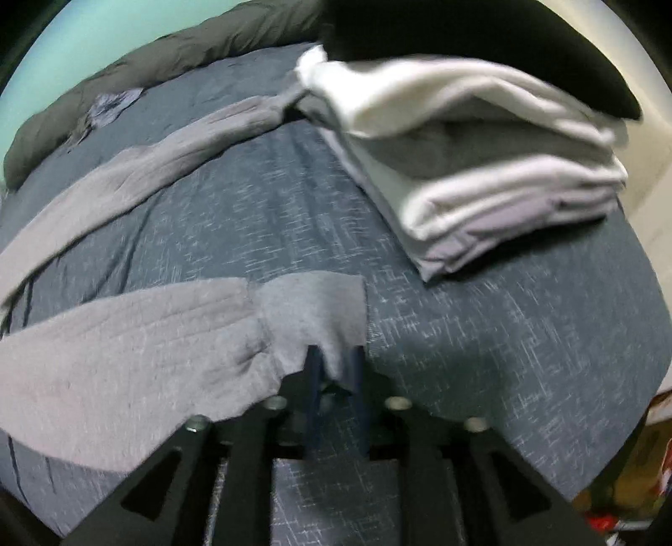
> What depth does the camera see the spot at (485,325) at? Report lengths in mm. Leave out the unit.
152
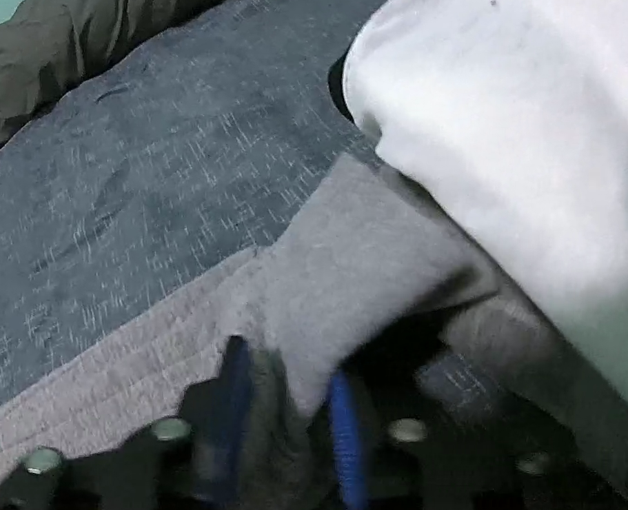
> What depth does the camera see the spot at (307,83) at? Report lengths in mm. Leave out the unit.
314
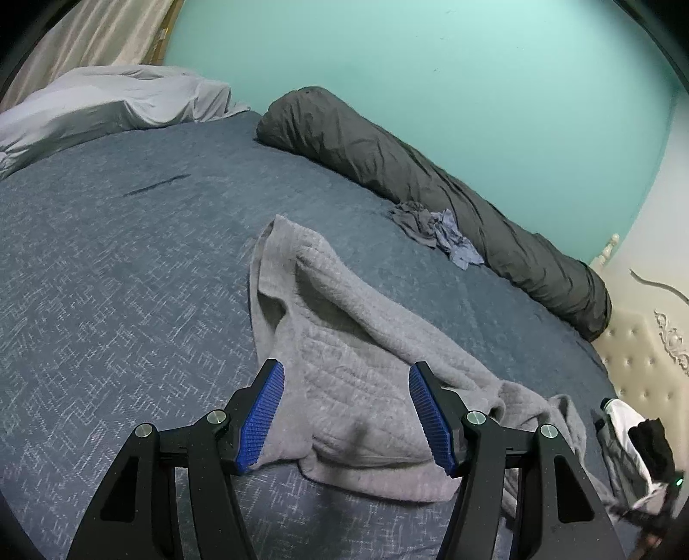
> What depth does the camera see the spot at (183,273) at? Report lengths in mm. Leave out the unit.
254
